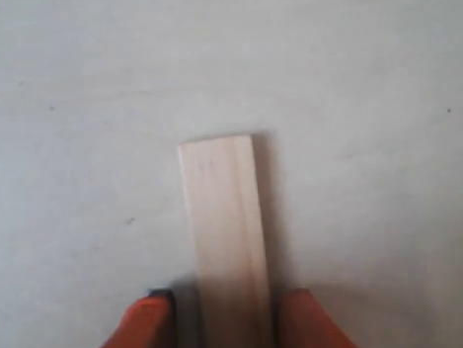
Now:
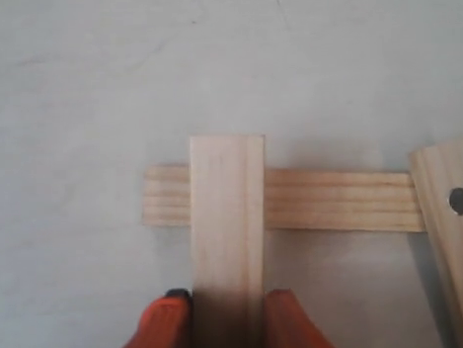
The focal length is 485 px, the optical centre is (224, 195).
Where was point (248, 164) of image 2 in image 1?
moved
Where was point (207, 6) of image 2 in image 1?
out of view
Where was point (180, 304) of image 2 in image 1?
on the gripper
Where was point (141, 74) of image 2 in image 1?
out of view
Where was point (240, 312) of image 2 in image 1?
moved
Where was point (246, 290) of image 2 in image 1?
moved
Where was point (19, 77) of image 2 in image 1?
out of view
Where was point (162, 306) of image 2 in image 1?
on the gripper
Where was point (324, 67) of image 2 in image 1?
out of view
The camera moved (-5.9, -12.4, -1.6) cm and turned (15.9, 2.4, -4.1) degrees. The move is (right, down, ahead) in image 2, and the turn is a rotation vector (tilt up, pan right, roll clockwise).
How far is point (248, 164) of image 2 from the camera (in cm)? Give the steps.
In image 1: it moved, so can't triangulate
Estimated depth ≈ 10.6 cm
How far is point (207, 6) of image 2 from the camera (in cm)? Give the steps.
In image 1: out of view, so can't triangulate
Estimated depth ≈ 15.7 cm
